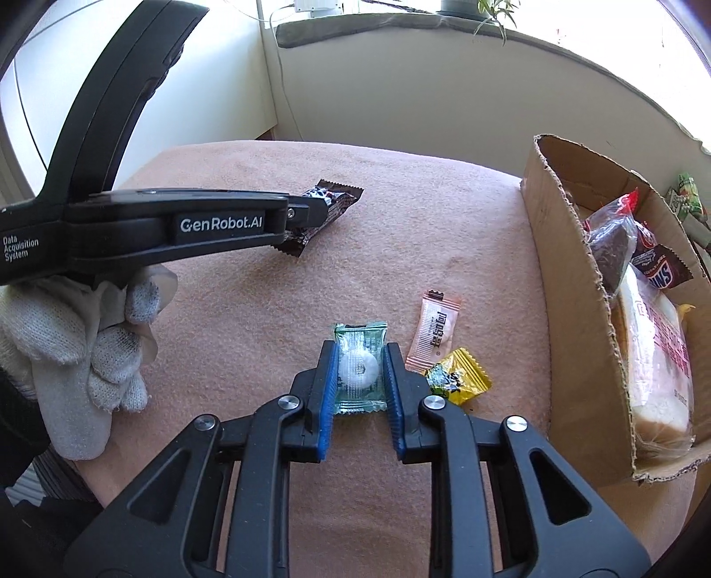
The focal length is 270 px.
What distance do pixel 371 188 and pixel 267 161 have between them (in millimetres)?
135

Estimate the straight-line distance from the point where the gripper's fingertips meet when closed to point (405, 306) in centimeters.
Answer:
4.4

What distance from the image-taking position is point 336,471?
10.1 centimetres

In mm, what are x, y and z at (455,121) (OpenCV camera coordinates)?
(231, -375, 536)

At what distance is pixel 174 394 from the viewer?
0.12m

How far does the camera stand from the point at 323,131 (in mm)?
678

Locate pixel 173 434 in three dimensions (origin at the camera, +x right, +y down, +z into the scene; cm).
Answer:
(-10.3, 8.6, 10.9)

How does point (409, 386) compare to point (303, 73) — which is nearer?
point (409, 386)

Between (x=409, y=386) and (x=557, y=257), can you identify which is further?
(x=557, y=257)

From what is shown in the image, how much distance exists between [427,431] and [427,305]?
0.09 m

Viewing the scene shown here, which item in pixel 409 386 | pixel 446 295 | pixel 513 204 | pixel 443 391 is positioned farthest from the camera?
pixel 513 204

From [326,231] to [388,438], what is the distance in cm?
14.6

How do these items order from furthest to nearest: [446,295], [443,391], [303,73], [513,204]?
[303,73] > [513,204] > [446,295] > [443,391]

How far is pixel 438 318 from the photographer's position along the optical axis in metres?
0.14

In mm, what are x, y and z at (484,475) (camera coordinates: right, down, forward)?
(55, 84, 87)

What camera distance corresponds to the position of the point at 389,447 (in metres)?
0.11

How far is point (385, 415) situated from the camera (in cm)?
11.7

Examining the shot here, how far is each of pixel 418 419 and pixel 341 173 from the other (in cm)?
23.2

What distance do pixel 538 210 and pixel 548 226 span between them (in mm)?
26

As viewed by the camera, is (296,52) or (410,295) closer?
(410,295)

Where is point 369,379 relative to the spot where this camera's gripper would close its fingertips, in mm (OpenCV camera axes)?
(4, 5, -20)

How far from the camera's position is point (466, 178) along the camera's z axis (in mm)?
234

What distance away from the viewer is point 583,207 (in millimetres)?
204

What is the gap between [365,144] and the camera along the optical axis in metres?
0.67

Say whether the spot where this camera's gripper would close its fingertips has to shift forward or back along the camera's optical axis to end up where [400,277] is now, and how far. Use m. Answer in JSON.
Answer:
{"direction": "forward", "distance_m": 0.041}

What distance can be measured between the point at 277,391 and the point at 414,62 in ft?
2.16

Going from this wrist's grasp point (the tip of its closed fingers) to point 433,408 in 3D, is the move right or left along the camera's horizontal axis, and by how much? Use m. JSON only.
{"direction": "right", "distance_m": 0.021}
